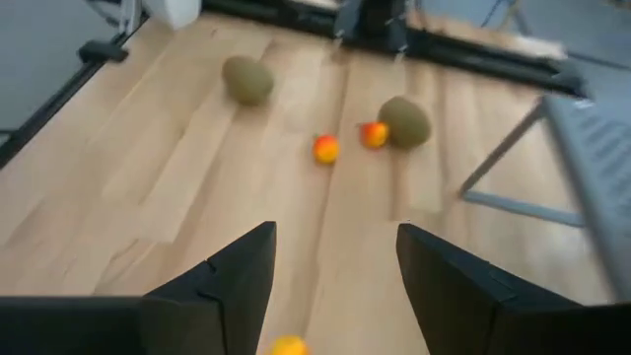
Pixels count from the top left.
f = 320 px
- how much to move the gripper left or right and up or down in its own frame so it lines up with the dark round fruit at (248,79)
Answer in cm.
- left by 9.4 cm, up by 3.3 cm
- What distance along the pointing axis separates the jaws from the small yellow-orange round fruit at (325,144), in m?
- roughly 0.274 m
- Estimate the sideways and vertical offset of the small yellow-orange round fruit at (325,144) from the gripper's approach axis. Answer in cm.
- right by 0.3 cm, down by 3.8 cm
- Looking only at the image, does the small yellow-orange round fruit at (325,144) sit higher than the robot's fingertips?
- yes
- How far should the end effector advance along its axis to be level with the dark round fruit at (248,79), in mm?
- roughly 328 mm
